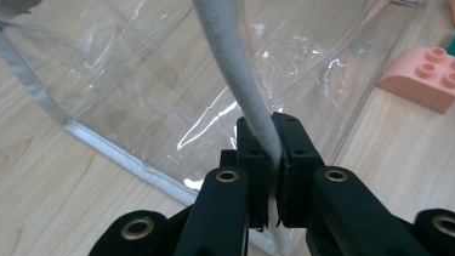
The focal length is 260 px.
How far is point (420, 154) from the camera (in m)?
0.16
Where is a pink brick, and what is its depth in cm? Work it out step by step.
Pixel: (427, 75)
Opposite edges: (416, 101), (438, 47)
Size in the image = sqrt((438 - 416)^2 + (101 - 47)^2) = 58 px
Real size ≈ 3.9 cm
Depth = focal length * real size / size in the image = 260 * 3.9 / 58 = 17.5 cm
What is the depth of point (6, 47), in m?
0.26
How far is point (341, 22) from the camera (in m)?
0.23
